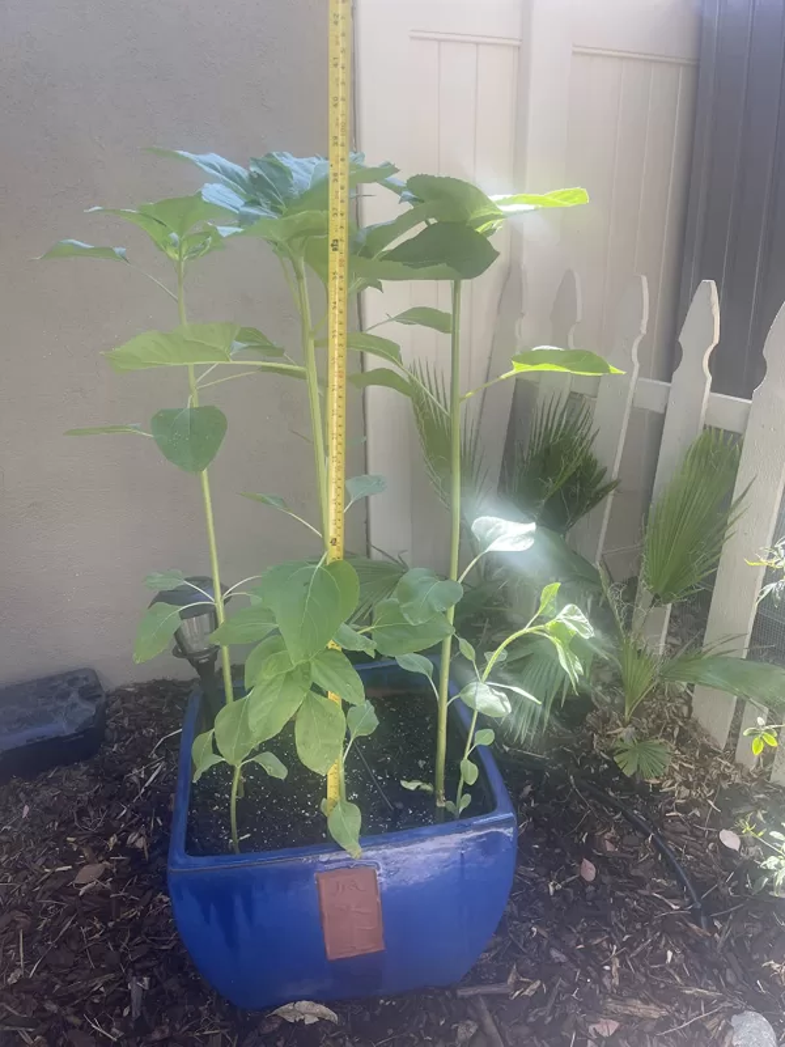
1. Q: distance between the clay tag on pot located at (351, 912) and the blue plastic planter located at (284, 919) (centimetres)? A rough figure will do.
8 centimetres.
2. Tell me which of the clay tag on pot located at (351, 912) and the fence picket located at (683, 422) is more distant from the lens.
The fence picket.
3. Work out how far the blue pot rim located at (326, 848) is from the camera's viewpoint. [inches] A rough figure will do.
42 inches.
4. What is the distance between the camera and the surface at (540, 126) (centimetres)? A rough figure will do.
173 centimetres.
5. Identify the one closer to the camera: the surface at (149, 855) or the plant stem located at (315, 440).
The plant stem located at (315, 440).
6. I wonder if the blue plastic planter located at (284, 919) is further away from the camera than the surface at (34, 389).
No.
